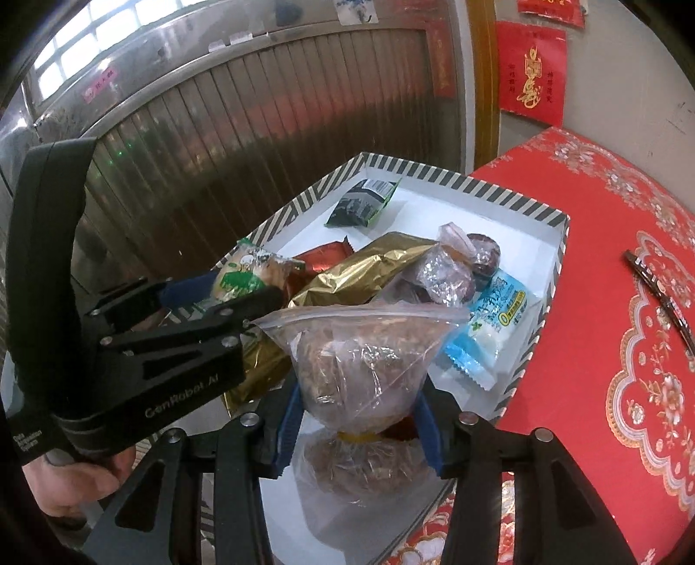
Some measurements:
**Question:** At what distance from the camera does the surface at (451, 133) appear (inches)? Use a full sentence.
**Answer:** Looking through the camera, the surface at (451, 133) is about 20.7 inches away.

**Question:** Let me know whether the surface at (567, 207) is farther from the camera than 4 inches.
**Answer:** Yes

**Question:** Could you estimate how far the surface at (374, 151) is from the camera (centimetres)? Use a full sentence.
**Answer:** The camera is separated from the surface at (374, 151) by 43.5 centimetres.

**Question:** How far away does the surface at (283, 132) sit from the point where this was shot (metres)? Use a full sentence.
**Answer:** The surface at (283, 132) is at a depth of 0.317 metres.

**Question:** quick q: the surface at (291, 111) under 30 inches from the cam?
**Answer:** Yes

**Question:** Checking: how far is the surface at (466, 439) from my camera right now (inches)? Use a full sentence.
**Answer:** The z-distance from the camera to the surface at (466, 439) is 2.7 inches.

